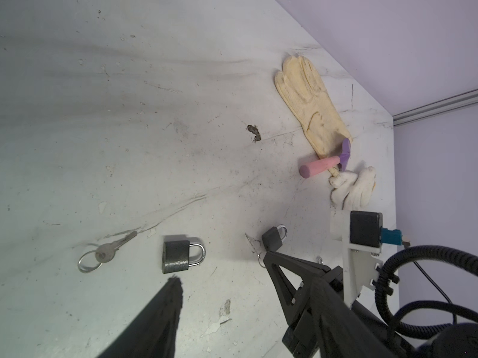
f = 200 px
Compare the black padlock at column 175, row 249 and the grubby cream leather glove at column 300, row 87: which one is closer to the gripper's fingertips?
(A) the grubby cream leather glove
(B) the black padlock

(B)

To put the grubby cream leather glove at column 300, row 87 at the key at column 105, row 251, which way in the frame must it move? Pick up or down.
(A) down
(B) up

(A)

To bring the key at column 105, row 251 to the grubby cream leather glove at column 300, row 87, is the motion to the right or to the left in the image?
(A) right
(B) left

(A)

If the gripper picked up the key at column 105, row 251, would it bring it closer to the camera or farther from the camera to place it at the grubby cream leather glove at column 300, row 87?
(A) closer
(B) farther

(B)

